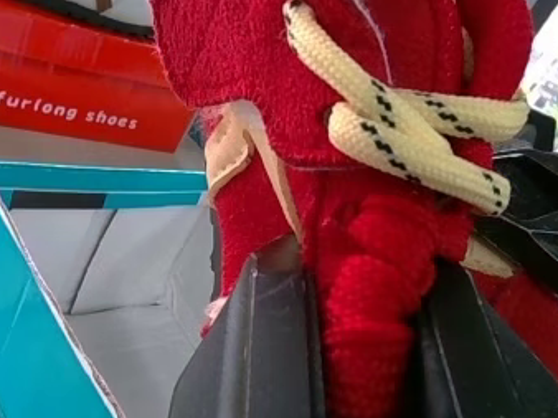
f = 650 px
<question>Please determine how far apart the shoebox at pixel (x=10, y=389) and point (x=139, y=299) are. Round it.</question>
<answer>0.15 m.</answer>
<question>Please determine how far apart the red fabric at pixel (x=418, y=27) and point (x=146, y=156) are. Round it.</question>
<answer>0.48 m.</answer>
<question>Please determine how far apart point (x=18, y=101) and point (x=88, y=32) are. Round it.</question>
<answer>0.07 m.</answer>
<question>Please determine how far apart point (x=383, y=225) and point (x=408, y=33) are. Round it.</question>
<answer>0.03 m.</answer>
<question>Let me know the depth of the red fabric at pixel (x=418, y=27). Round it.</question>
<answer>0.08 m.</answer>
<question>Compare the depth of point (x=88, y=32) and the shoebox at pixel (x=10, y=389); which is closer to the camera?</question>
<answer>The shoebox at pixel (x=10, y=389).</answer>
